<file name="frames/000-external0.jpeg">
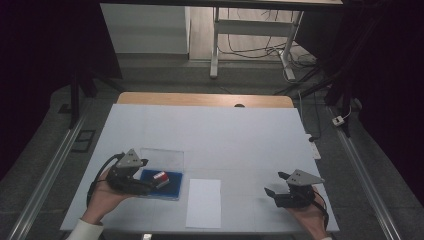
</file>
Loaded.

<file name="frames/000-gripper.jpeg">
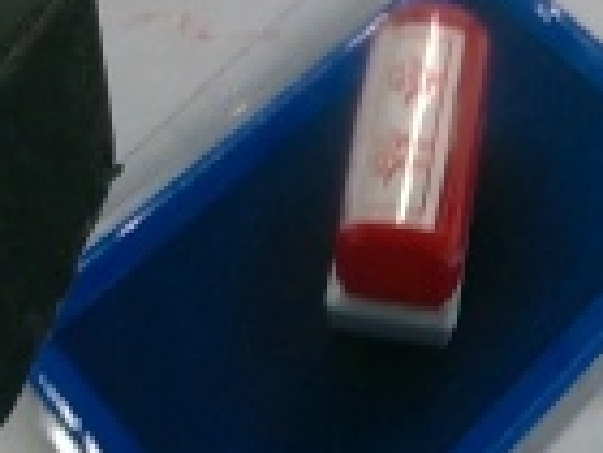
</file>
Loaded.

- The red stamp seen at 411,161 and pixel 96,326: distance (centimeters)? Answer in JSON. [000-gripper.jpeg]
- {"value_cm": 8}
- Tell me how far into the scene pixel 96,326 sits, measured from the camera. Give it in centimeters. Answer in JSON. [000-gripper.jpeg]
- {"value_cm": 19}
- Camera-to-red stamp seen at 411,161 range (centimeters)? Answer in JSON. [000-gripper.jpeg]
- {"value_cm": 14}
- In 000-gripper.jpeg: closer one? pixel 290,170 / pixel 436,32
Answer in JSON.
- {"value": "pixel 436,32"}
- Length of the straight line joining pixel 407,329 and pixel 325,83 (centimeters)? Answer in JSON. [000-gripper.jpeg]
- {"value_cm": 6}
